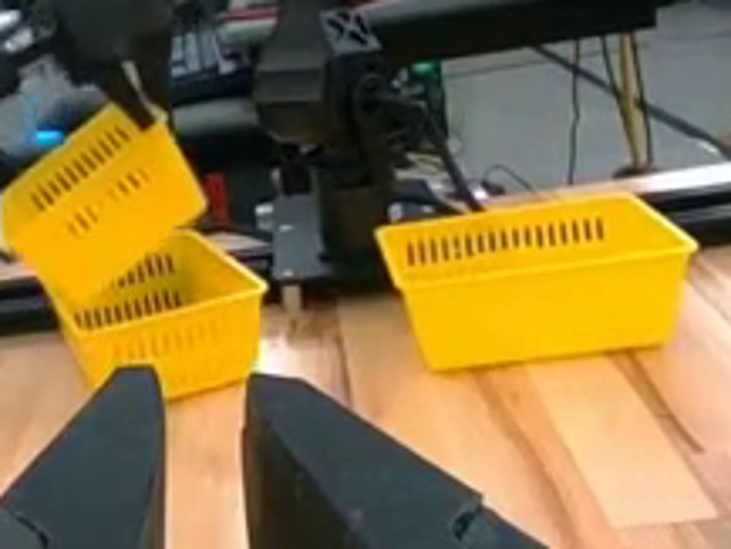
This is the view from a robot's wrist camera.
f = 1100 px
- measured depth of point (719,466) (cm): 52
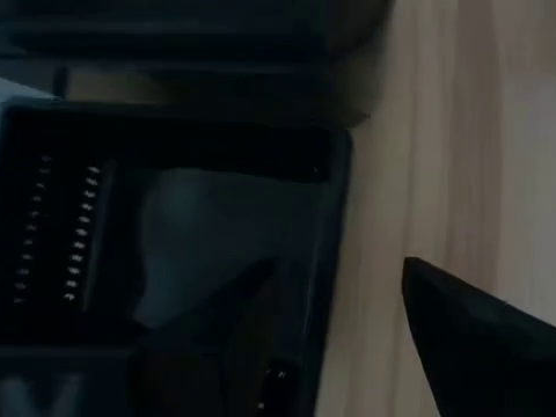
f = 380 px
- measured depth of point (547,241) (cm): 18
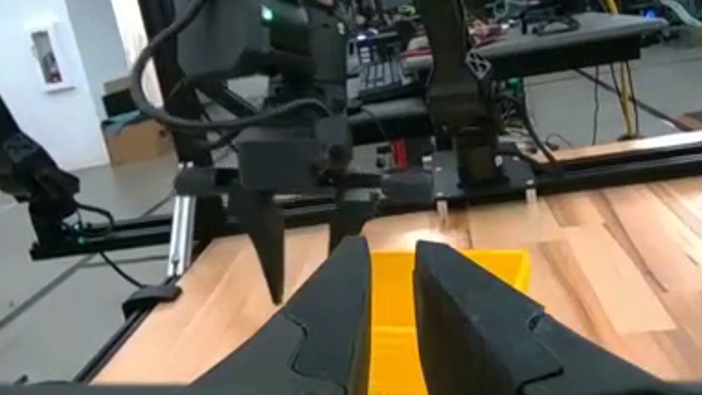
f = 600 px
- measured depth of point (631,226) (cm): 62
